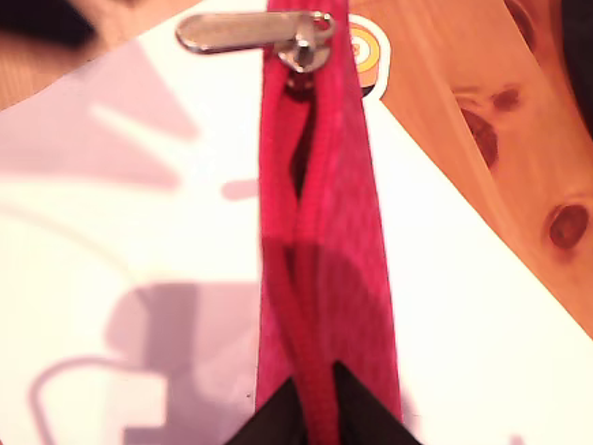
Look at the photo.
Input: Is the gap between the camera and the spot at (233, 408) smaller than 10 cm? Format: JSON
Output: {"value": false}
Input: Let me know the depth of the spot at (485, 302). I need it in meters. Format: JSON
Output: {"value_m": 0.256}
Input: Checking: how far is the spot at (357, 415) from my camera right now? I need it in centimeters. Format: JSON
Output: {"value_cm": 10.2}
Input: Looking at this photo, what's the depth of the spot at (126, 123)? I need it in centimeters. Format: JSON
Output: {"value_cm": 28.6}
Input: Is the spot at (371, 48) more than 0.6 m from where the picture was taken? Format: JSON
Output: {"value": false}
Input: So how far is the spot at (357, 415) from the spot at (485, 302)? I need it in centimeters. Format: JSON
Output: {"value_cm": 16.9}
